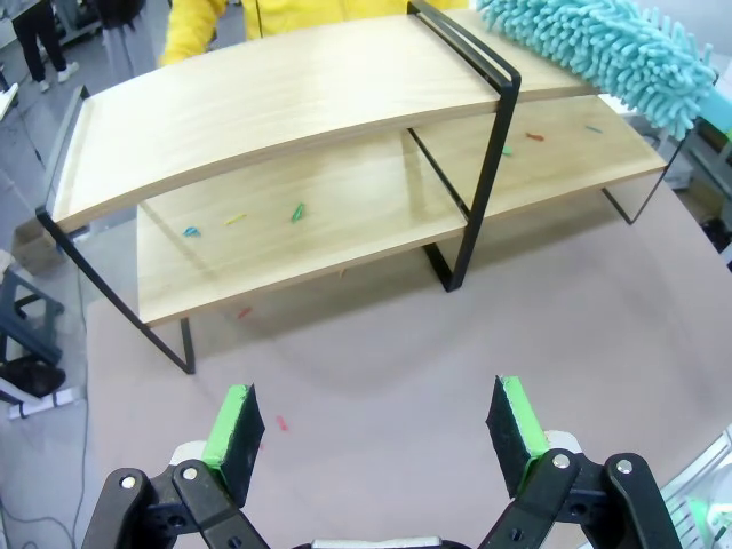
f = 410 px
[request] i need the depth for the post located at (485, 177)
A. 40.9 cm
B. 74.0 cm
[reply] A
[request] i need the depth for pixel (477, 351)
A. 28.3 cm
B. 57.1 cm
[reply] B
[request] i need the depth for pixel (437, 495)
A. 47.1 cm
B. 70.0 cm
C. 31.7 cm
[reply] A
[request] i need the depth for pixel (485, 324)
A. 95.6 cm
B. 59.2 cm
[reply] B
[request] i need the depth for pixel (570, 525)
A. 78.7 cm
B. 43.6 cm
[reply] B
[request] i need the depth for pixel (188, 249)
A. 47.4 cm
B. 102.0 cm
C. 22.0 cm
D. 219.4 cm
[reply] A
